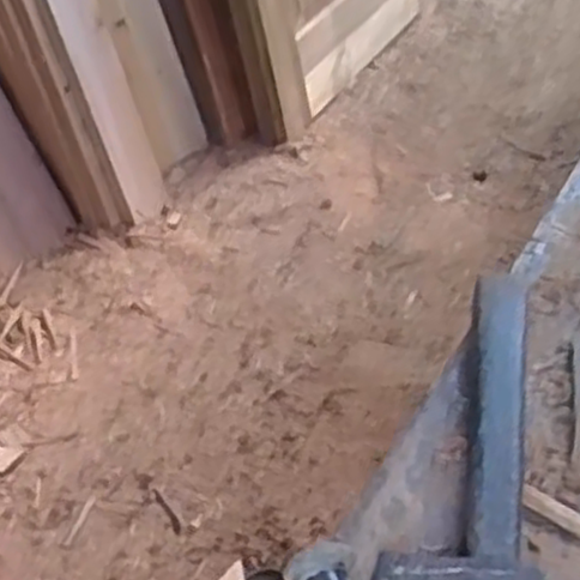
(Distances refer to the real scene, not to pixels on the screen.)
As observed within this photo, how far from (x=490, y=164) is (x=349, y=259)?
47.7 cm

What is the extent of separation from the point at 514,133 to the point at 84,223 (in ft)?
3.254

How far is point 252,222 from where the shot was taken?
1.843 m

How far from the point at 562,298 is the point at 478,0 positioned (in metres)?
1.899

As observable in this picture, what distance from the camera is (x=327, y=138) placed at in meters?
2.002

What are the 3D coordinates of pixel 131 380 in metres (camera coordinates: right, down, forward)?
(-0.267, 0.153, 1.550)

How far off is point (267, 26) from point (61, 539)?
98.8cm

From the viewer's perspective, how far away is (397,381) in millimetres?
1596

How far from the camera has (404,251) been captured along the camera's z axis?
190.0 cm

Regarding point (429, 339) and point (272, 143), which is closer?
point (429, 339)

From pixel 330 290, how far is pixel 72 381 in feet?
1.673

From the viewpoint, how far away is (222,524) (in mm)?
1364

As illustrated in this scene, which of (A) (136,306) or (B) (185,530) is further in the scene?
(A) (136,306)

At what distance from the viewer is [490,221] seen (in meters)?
2.011

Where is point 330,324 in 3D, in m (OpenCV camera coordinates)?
(0.070, 0.064, 1.681)

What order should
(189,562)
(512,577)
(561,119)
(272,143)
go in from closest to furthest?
1. (512,577)
2. (189,562)
3. (272,143)
4. (561,119)

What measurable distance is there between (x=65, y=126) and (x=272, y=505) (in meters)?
0.807

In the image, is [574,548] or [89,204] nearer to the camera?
[574,548]

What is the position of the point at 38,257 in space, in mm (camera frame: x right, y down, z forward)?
(-475, -60, 1756)

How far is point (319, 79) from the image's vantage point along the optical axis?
2.210 meters

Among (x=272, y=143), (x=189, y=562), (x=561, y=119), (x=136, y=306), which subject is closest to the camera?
(x=189, y=562)

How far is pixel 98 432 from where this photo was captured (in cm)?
147.9

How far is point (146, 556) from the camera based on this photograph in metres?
1.331
